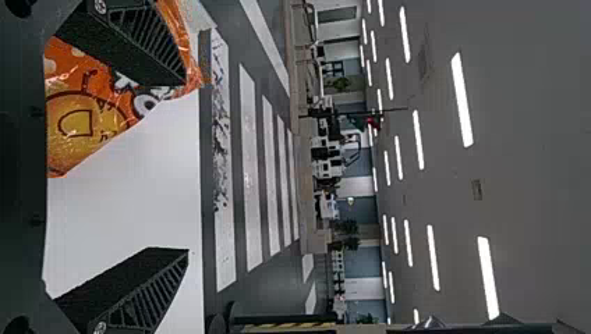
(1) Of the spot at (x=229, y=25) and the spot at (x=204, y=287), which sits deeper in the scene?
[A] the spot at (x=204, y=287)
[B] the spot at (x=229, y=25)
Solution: B
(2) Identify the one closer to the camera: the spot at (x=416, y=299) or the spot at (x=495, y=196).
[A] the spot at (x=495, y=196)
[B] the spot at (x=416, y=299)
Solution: A
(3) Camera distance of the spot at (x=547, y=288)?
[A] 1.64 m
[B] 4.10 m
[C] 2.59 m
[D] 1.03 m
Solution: C
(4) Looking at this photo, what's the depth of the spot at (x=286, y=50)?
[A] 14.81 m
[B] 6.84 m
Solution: B
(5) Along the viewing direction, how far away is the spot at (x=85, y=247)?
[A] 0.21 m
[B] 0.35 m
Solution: B
